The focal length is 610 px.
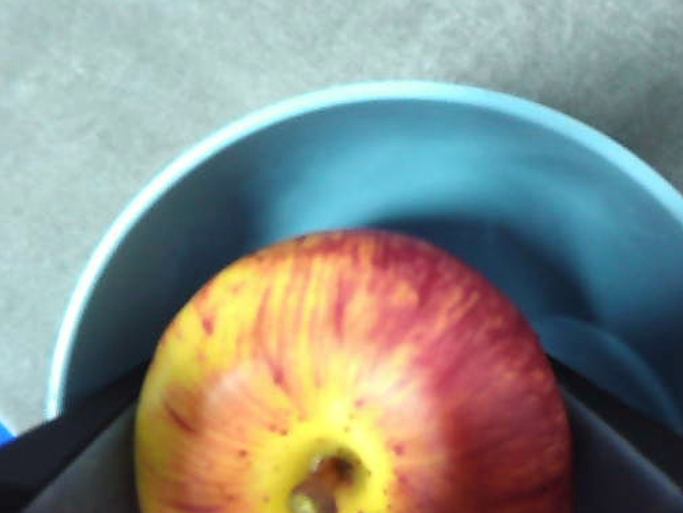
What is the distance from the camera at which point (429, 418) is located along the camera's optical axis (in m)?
0.08

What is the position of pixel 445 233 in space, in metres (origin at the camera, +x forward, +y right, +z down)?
(0.148, 0.025, -0.006)

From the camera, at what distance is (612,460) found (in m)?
0.09

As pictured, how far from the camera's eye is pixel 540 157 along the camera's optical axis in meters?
0.11

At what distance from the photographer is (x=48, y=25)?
171 mm

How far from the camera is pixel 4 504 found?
72 mm

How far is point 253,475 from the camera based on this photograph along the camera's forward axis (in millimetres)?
86

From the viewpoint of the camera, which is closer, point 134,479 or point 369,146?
point 134,479

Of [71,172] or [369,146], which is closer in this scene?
[369,146]

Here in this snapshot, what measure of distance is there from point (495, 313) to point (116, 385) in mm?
66

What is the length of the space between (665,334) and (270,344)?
7.7 centimetres

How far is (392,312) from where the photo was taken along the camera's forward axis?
8.6 centimetres

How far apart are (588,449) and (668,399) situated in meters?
0.03

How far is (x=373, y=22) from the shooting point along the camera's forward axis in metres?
0.15

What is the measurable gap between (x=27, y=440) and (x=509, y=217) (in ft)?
0.34

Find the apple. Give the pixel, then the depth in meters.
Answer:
(354, 395), 0.084 meters

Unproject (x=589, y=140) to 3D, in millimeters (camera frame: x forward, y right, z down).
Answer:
(87, 36, -17)

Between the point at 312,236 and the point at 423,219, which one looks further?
the point at 423,219
